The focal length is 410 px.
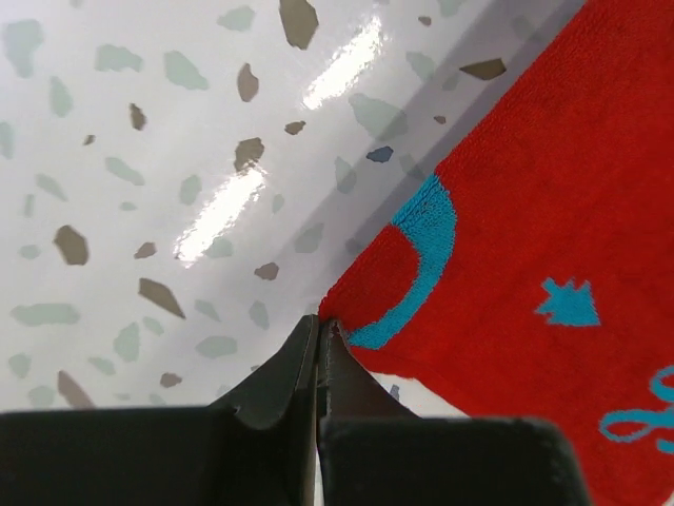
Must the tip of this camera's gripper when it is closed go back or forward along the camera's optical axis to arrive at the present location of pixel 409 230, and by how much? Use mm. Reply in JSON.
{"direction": "forward", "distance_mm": 19}

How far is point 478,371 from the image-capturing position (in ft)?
0.653

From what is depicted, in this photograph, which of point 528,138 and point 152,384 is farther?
point 152,384

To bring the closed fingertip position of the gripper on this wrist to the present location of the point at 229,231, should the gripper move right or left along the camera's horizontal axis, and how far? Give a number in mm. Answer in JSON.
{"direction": "left", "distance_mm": 43}

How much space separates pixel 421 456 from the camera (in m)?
0.031

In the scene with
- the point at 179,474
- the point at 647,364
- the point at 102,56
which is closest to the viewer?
the point at 179,474

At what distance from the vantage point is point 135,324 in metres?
0.197

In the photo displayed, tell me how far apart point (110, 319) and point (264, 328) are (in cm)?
7.5

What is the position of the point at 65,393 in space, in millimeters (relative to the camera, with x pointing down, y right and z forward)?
(70, -143, 208)

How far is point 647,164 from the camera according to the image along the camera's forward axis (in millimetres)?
170

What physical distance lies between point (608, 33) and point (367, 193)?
10.8 cm

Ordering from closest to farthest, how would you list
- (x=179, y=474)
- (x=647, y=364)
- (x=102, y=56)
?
(x=179, y=474), (x=102, y=56), (x=647, y=364)

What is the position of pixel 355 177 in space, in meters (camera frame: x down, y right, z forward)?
(-0.034, 0.005, 0.179)

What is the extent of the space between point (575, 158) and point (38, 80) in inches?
8.71

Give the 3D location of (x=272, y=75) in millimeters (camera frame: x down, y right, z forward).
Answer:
(-73, -29, 166)

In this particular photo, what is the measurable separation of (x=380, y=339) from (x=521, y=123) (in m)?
0.107

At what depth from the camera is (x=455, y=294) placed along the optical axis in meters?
0.184

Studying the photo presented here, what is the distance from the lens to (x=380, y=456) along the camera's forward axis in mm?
31

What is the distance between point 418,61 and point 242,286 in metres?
0.124

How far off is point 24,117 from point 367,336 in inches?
6.70

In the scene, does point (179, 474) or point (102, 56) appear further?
point (102, 56)

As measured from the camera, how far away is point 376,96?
0.169 meters

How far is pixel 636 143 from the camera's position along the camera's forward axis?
167 mm

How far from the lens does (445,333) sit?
0.191 metres

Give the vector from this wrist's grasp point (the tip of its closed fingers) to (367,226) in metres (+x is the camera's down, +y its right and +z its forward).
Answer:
(-0.038, 0.019, 0.037)

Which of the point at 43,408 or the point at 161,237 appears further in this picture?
the point at 43,408

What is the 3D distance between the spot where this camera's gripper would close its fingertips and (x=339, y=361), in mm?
50
